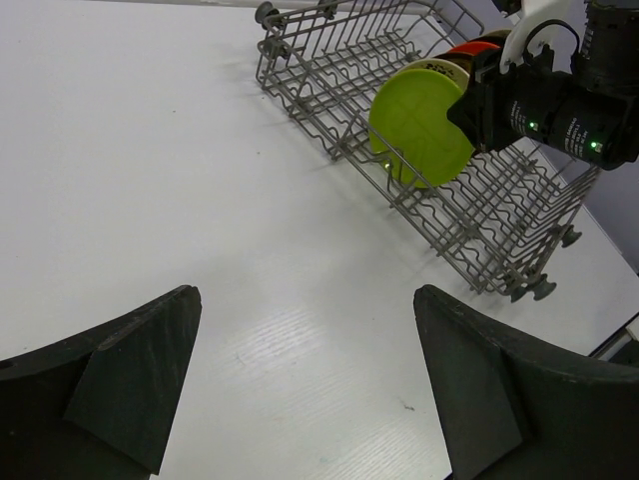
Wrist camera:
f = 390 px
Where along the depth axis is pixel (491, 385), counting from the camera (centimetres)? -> Roughly 8.4 centimetres
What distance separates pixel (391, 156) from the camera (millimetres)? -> Roughly 540 millimetres
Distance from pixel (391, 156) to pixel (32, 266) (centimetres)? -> Roughly 42.8 centimetres
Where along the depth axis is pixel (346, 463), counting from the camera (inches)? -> Roughly 13.9 inches
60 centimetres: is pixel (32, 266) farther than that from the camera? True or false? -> False
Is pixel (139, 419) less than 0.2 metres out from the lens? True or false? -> True
